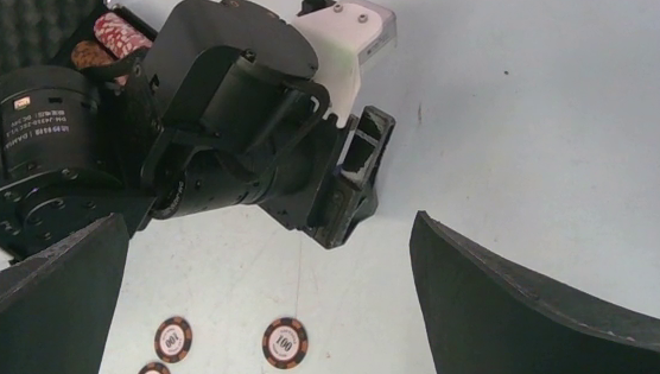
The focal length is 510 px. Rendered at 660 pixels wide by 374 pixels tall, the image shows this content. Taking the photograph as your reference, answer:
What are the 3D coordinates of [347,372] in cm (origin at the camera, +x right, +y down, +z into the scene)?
(1.2, 14.0, 39.6)

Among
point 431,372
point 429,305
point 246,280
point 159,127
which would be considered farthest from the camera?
point 246,280

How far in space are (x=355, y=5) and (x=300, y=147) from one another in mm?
90

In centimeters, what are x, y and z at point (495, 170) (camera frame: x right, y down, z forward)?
(12.6, -1.3, 41.0)

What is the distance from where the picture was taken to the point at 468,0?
46.9cm

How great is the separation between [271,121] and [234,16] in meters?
0.051

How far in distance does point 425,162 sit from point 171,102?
0.864ft

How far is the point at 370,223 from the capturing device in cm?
42.9

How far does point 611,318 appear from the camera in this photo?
85 mm

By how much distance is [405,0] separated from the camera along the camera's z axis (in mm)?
494

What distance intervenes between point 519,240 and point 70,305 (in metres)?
0.342

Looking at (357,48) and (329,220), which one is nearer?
(357,48)

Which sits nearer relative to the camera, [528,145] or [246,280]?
[528,145]

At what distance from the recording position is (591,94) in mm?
405

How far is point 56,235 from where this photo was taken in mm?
216

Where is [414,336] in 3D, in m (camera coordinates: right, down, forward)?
(0.061, 0.110, 0.388)

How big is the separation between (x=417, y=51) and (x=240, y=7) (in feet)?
0.886

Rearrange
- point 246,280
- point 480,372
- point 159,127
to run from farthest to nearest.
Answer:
point 246,280
point 159,127
point 480,372

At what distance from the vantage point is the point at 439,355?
13.0cm

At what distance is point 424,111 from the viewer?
448mm

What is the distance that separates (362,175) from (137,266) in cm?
28.1

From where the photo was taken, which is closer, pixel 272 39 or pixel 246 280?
pixel 272 39

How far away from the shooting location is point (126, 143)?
23.7cm
